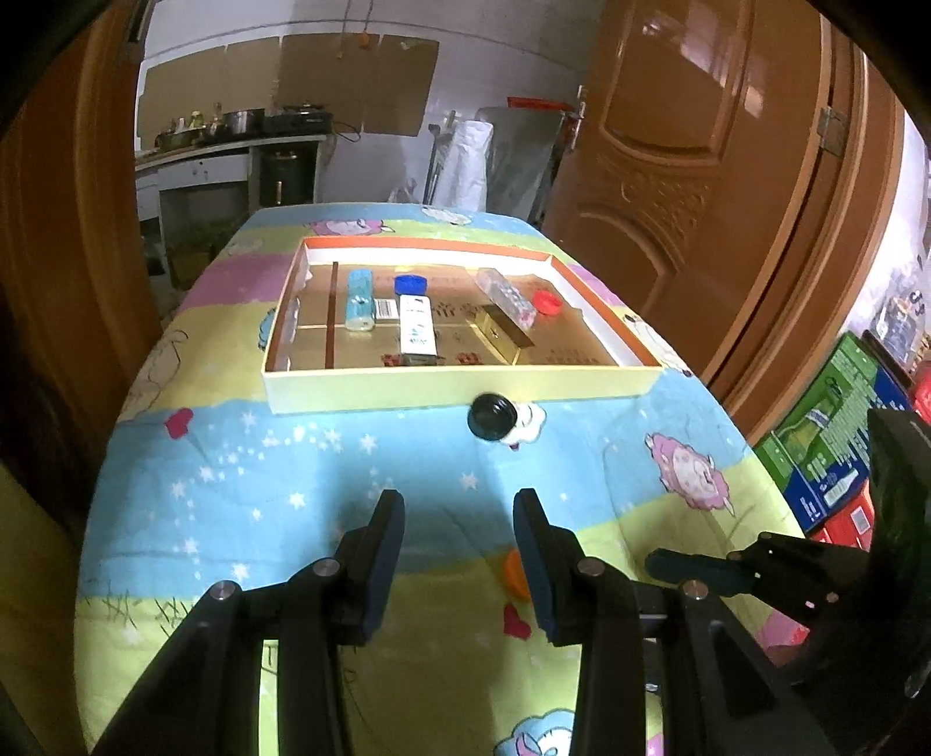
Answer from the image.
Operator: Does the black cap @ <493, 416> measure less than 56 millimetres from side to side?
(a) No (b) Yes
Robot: (b) Yes
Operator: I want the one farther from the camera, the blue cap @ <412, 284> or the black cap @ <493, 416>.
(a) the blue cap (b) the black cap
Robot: (a) the blue cap
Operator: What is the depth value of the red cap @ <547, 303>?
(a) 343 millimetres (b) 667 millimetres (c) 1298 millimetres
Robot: (a) 343 millimetres
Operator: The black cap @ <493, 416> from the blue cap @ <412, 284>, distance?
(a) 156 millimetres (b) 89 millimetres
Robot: (a) 156 millimetres
